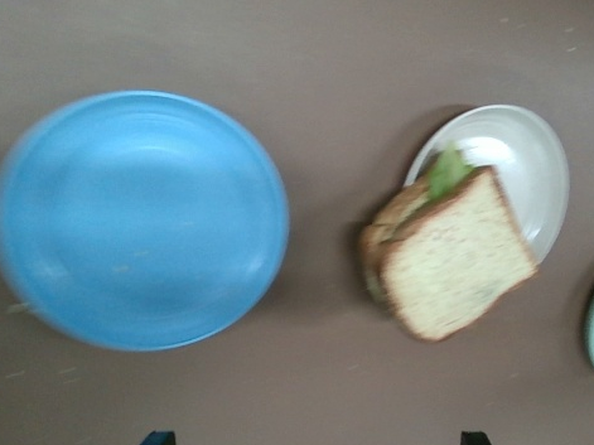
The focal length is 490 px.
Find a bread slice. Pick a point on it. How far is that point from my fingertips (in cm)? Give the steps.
Where the fingertips would meet: at (320, 442), depth: about 16.4 cm
Bread slice: at (460, 252), depth: about 41.2 cm
Ahead = object depth - fingertip depth = 41.2 - 16.4 = 24.8 cm
Right of the fingertips: about 10.3 cm
Down from the fingertips: about -6.6 cm
Total distance = sqrt(ahead^2 + right^2 + down^2) = sqrt(24.8^2 + 10.3^2 + (-6.6)^2) = 27.7 cm
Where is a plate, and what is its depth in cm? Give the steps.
Location: (138, 221)
Opposite edges: (138, 91), (138, 349)
Size in pixels = 349 - 91 = 258 px
Real size: about 19.8 cm
Depth = focal length * real size / size in pixels = 490 * 19.8 / 258 = 37.6 cm
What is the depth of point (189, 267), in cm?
39.9
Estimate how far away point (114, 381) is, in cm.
41.1
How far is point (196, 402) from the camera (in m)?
0.447
